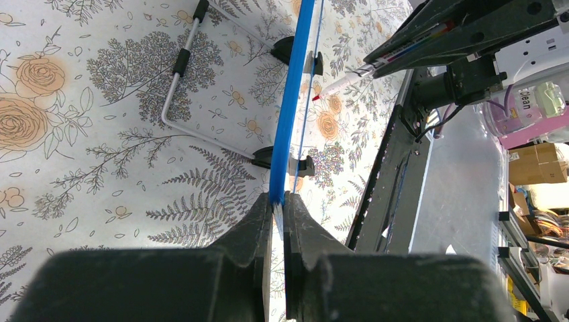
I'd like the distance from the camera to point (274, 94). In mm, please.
Depth: 353 mm.
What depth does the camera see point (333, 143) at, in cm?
It's about 40.8 cm away.
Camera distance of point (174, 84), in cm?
Looks like 27.0 cm.
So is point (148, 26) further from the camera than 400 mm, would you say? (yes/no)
no
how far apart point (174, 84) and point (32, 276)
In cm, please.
That's roughly 18.1 cm.
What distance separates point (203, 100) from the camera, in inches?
Close to 11.4 in.
